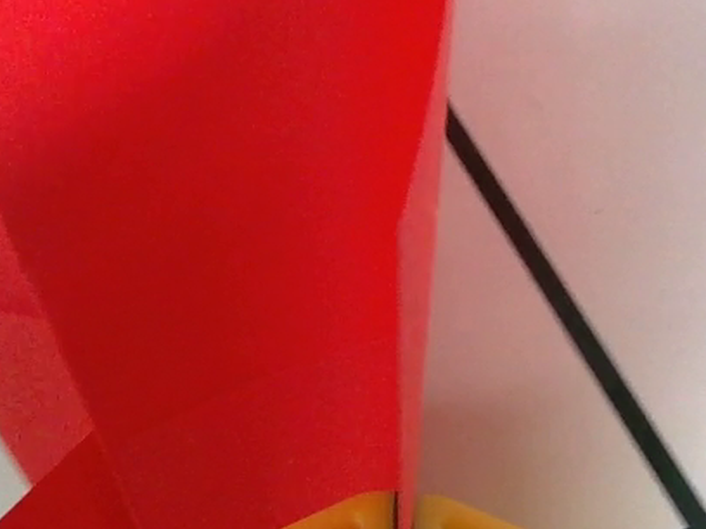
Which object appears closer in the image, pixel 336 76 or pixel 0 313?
pixel 336 76

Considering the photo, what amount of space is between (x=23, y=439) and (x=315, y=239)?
74 mm

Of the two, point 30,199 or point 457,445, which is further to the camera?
point 30,199

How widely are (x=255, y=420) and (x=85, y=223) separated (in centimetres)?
4.9

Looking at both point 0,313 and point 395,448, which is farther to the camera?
point 0,313

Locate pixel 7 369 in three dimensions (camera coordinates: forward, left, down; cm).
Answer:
(14.0, 6.9, 2.1)

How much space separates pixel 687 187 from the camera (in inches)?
3.98

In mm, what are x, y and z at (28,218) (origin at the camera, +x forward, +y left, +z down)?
(134, 62, -9)

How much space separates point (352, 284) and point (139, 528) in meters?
0.06

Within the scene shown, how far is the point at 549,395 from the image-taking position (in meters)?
0.11

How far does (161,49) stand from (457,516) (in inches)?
3.75

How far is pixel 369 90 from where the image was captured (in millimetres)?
116

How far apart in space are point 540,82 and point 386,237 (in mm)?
36

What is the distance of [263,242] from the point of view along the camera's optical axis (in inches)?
4.75

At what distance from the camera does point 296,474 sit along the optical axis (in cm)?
11.9

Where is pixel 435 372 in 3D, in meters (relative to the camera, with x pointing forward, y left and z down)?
(0.113, -0.014, 0.018)

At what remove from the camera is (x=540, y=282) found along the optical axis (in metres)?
0.11

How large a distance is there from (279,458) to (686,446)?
6.6cm

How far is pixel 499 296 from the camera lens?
110 mm

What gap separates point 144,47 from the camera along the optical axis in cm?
12.8

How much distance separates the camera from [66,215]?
13.2cm
